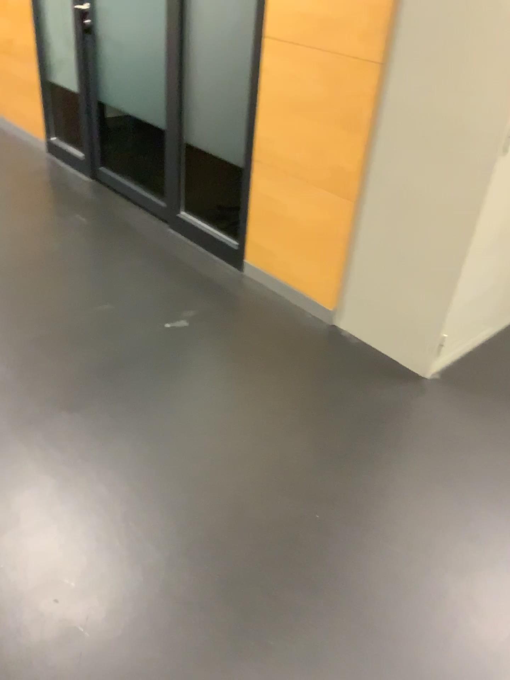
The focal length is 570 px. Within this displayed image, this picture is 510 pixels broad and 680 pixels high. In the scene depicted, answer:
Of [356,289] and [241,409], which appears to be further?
[356,289]

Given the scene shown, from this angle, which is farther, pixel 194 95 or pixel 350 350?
pixel 194 95

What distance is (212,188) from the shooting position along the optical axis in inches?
145

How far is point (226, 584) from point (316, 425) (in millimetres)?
693

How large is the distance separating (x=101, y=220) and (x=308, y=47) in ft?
5.24

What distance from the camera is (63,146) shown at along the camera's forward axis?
4.09 m

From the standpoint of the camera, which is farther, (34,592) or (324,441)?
(324,441)

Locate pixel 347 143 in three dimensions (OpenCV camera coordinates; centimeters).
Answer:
(36, -73, 220)

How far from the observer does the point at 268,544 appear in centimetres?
158

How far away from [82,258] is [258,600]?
2.00 meters

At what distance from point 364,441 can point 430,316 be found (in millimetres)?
582

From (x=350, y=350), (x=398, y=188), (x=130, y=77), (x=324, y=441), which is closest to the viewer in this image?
(x=324, y=441)

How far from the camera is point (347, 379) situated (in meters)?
2.24

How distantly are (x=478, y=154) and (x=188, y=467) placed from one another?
4.49 feet

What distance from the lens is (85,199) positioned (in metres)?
3.51

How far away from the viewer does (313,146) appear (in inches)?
92.1

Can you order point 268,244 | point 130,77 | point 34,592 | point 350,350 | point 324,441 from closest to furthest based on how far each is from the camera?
point 34,592
point 324,441
point 350,350
point 268,244
point 130,77

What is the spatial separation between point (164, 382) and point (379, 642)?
3.71 ft

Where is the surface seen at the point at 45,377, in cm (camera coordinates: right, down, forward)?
(-77, 16, 209)

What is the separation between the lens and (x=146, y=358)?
7.34ft

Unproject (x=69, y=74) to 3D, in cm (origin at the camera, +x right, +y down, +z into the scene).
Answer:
(-125, -175, 384)

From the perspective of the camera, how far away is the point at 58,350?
2229 millimetres

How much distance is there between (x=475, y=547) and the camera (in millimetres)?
1637
